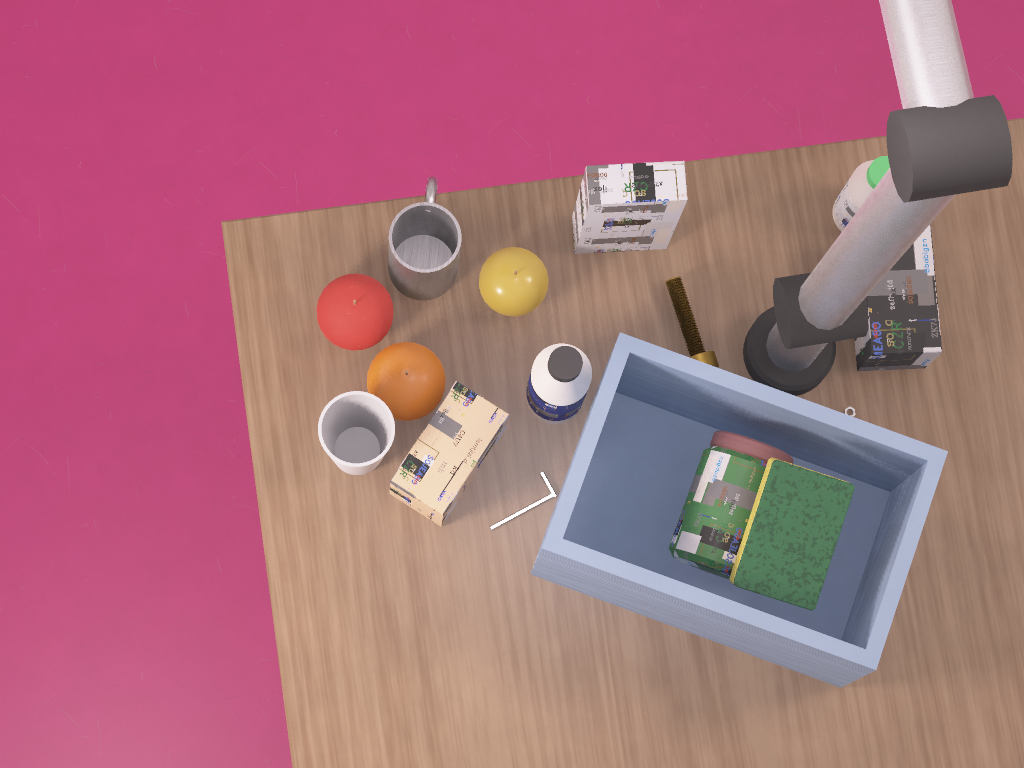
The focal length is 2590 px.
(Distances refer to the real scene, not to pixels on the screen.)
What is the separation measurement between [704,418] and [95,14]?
4.377 feet

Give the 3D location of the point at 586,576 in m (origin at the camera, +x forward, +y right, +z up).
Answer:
(2.251, 0.065, -0.168)

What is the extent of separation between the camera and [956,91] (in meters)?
1.726

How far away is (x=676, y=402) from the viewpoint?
2345 millimetres

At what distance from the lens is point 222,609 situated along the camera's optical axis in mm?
3219

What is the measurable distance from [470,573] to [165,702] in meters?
0.951

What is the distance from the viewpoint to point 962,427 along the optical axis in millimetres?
2404

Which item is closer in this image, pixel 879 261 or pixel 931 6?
pixel 931 6

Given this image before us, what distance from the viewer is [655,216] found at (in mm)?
2305

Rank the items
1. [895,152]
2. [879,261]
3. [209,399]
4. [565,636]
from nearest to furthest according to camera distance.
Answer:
1. [895,152]
2. [879,261]
3. [565,636]
4. [209,399]

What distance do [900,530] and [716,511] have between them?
0.160m

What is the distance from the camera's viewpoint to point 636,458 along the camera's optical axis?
7.806ft

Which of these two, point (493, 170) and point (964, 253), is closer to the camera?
point (964, 253)

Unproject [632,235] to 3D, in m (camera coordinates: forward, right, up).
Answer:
(2.366, 0.110, 0.136)

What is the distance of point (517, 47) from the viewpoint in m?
3.388

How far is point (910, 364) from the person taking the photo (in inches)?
94.15

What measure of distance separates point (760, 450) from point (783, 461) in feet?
0.121
